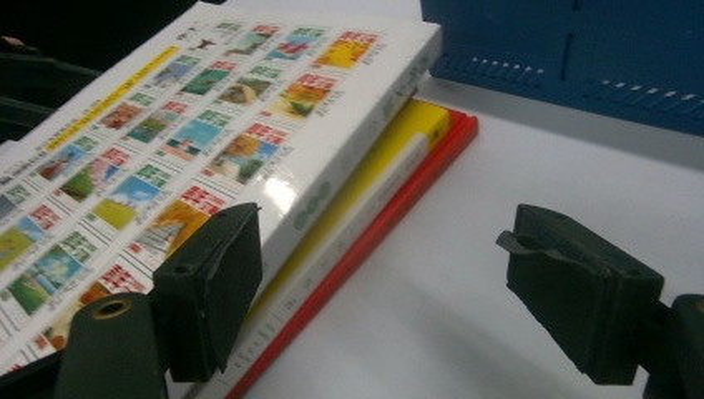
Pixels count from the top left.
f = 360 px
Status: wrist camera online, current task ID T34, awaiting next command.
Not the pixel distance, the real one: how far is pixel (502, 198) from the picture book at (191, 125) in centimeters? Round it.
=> About 15 centimeters
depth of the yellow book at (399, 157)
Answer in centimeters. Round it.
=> About 17 centimeters
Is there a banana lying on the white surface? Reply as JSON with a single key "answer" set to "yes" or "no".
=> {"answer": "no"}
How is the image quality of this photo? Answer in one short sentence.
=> The photo is a bit blurry and grainy.
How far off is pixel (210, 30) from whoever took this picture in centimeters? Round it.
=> About 23 centimeters
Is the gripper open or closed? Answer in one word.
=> Open
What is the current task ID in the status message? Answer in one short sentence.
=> The current task ID is T34.
